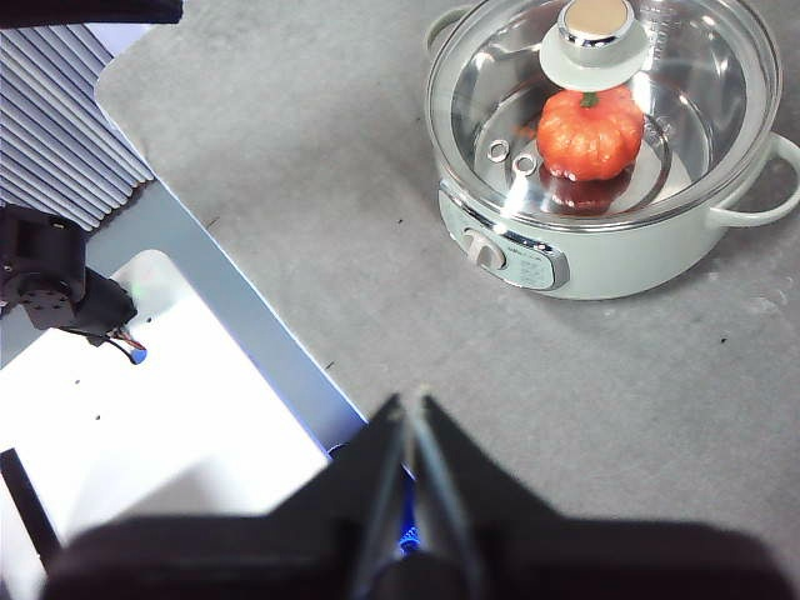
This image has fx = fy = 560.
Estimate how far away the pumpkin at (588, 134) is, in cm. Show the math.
True span ≈ 8.0 cm
Opposite edges: (536, 138), (643, 131)
Span in pixels = √((643 − 536)² + (138 − 131)²) = 107 px
Depth = focal length × true span ÷ span in pixels = 560 × 8.0 ÷ 107 = 41.9 cm
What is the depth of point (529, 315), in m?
0.492
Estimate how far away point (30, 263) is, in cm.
45.3
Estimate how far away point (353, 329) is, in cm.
52.6
